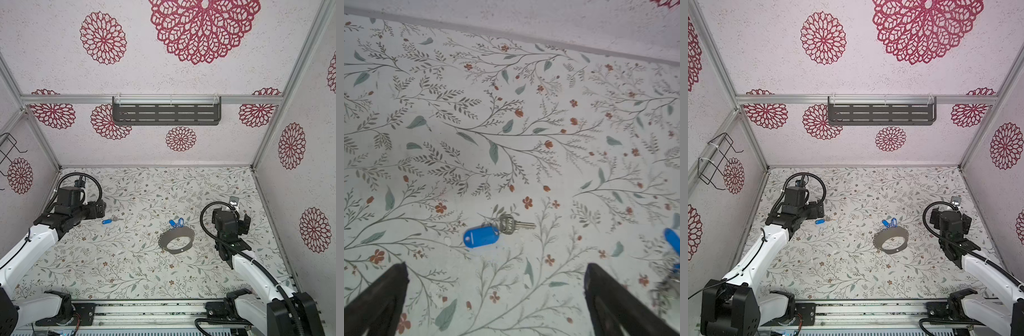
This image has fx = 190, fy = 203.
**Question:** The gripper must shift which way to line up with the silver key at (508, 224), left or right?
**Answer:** right

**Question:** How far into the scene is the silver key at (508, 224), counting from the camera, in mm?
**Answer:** 270 millimetres

